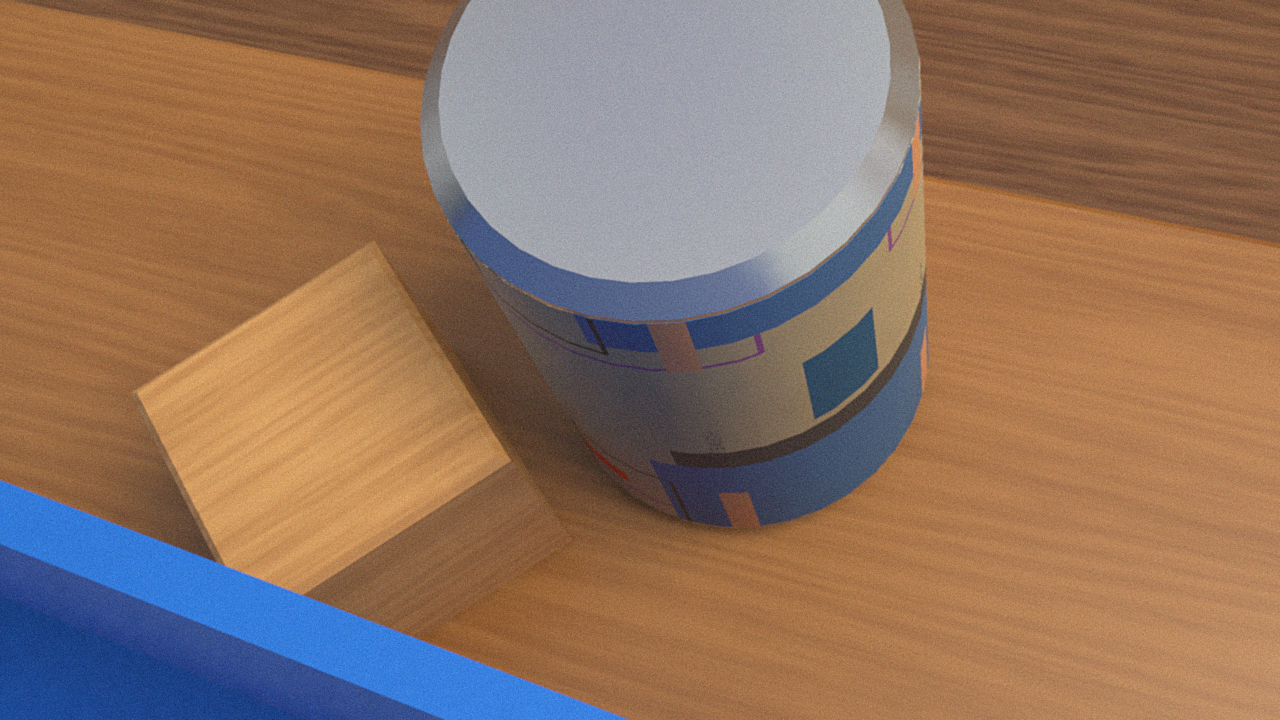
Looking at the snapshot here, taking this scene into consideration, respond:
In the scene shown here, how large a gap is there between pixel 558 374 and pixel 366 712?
8.8 centimetres

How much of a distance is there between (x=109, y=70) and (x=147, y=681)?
5.94 inches

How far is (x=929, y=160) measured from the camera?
52.93 inches

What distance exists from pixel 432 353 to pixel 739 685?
8.7 centimetres

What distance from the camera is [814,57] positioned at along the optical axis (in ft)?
0.77

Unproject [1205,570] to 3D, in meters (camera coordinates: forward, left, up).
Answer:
(0.305, -0.105, -0.039)

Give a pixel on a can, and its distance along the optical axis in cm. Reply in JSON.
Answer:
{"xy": [698, 232], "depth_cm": 22.6}

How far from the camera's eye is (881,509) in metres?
0.32

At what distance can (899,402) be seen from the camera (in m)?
0.30

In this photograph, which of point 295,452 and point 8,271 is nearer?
point 295,452

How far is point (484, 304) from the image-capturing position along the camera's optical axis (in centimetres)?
35.2

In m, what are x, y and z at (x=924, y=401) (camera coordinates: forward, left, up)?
(0.327, -0.057, -0.008)

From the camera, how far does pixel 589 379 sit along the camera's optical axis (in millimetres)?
257

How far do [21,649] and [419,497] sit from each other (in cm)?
11.1

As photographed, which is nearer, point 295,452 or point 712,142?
point 712,142

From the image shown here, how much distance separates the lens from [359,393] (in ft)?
0.95

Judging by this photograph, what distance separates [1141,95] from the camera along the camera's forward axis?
1.33m

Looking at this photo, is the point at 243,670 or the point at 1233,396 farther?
the point at 1233,396
